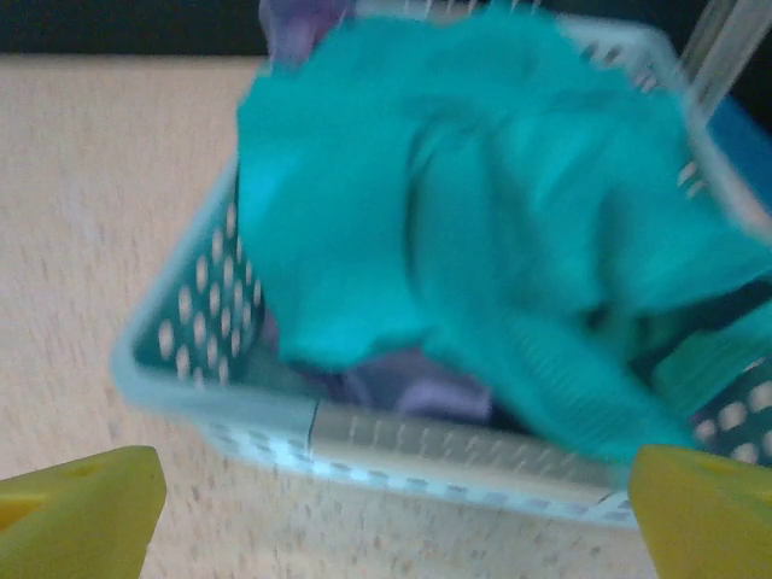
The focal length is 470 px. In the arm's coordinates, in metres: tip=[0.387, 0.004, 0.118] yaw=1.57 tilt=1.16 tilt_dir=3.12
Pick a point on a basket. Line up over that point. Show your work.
Basket: at (191, 361)
Going straight down, the gripper lands at: (379, 572)
Offset right in the image ≈ -0.071 m
Offset up in the image ≈ 0.059 m
Image right, in the arm's axes = (cos(yaw), sin(yaw)) = (cos(1.57), sin(1.57)) = (0.001, 1.000)
Image up, in the arm's axes = (-sin(yaw), cos(yaw)) = (-1.000, 0.001)
Move = offset right * image right + offset up * image up = -0.071 * (0.001, 1.000) + 0.059 * (-1.000, 0.001) = (-0.059, -0.071) m
New position = tip + move = (0.387, 0.004) + (-0.059, -0.071) = (0.328, -0.067) m
Length of the move = sqrt((-0.059)^2 + (-0.071)^2) = 0.092 m
Lined up already (within 0.02 m)? 0.092 >= 0.02, so no
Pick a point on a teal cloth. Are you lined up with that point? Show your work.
Teal cloth: at (456, 189)
Going straight down, the gripper lands at: (379, 572)
Offset right in the image ≈ 0.019 m
Offset up in the image ≈ 0.083 m
Image right, in the arm's axes = (cos(yaw), sin(yaw)) = (cos(1.57), sin(1.57)) = (0.001, 1.000)
Image up, in the arm's axes = (-sin(yaw), cos(yaw)) = (-1.000, 0.001)
Move = offset right * image right + offset up * image up = 0.019 * (0.001, 1.000) + 0.083 * (-1.000, 0.001) = (-0.083, 0.019) m
New position = tip + move = (0.387, 0.004) + (-0.083, 0.019) = (0.304, 0.023) m
Length of the move = sqrt((-0.083)^2 + 0.019^2) = 0.085 m
Lined up (within 0.02 m)? 0.085 >= 0.02, so no
